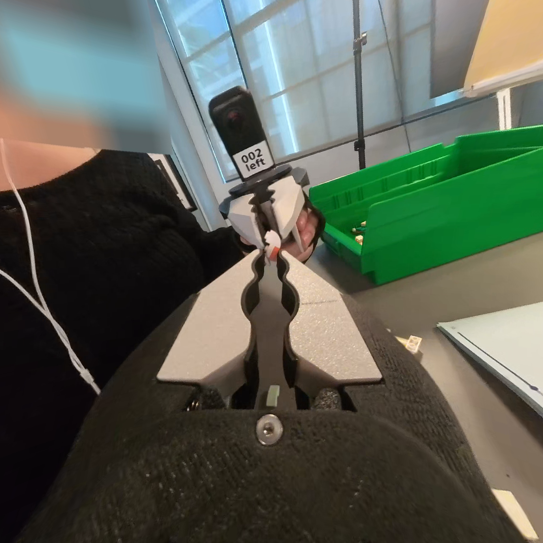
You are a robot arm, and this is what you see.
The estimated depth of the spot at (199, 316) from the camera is 8.5 centimeters.
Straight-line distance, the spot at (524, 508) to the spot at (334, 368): 13.2 centimeters.
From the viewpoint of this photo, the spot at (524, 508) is 10.5 centimeters away.
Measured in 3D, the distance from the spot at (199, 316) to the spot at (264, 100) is 322.8 centimeters.
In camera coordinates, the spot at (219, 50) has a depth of 249.2 centimeters.
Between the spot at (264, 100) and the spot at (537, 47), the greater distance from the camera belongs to the spot at (264, 100).
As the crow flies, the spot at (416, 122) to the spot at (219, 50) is 223.6 centimeters.
